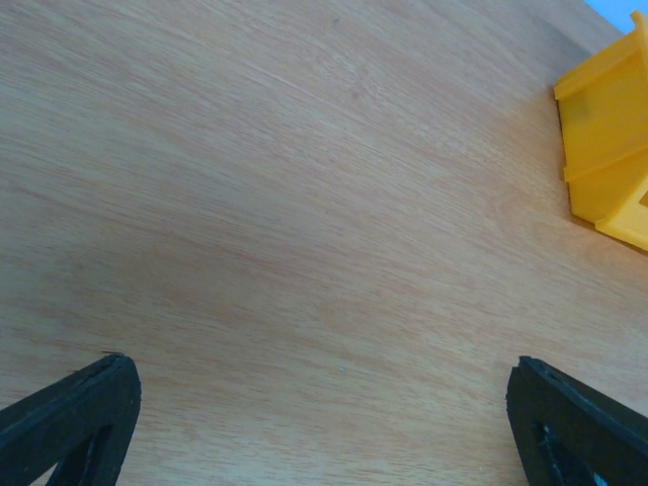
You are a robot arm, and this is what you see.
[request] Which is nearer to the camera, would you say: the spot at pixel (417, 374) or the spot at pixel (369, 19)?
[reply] spot at pixel (417, 374)
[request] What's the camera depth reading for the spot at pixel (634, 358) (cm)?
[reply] 30.1
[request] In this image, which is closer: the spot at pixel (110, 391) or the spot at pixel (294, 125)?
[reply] spot at pixel (110, 391)
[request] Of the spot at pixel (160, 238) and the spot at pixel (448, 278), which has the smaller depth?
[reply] spot at pixel (160, 238)
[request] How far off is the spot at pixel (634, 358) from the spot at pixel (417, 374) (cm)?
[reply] 21.3
